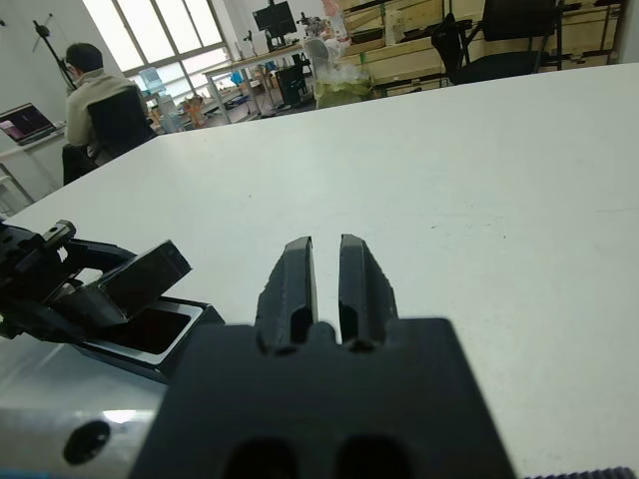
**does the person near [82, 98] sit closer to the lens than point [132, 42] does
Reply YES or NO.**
YES

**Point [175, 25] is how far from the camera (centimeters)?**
~399.8cm

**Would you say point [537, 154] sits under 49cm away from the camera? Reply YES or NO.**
YES

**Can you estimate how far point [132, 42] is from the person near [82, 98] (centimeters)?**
~254.5cm

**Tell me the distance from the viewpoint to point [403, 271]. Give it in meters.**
~0.199m

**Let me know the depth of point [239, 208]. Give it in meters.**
~0.355m

